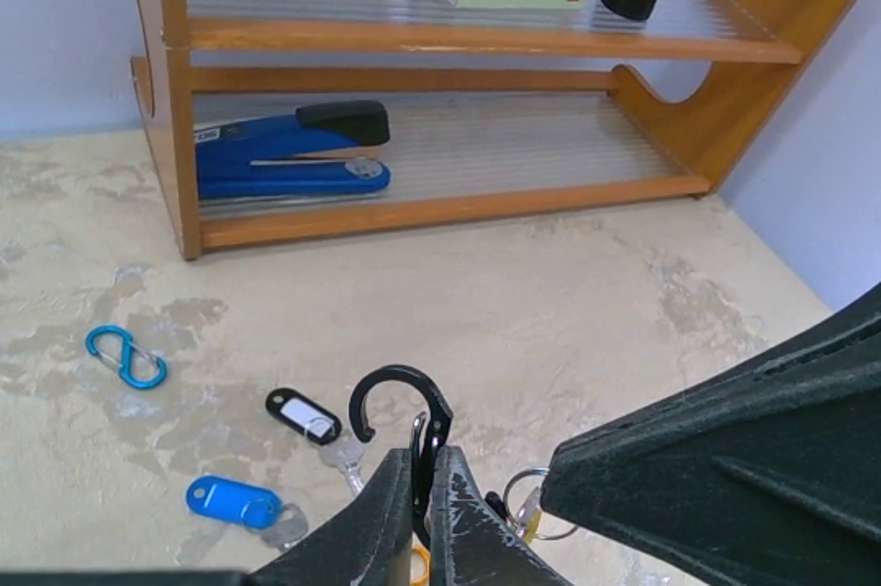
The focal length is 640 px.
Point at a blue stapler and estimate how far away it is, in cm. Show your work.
Location: (259, 157)
Opposite edges: (290, 116), (295, 197)
Size in the image = √((295 − 290)² + (197 − 116)²) = 81 px
Physical size ≈ 5.7 cm
Depth = focal length × physical size / size in the image = 640 × 5.7 / 81 = 45.0 cm
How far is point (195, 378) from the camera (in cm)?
37.1
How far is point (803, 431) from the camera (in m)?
0.118
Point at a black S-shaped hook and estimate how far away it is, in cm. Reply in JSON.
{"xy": [441, 416], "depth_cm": 14.3}
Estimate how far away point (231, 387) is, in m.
0.374
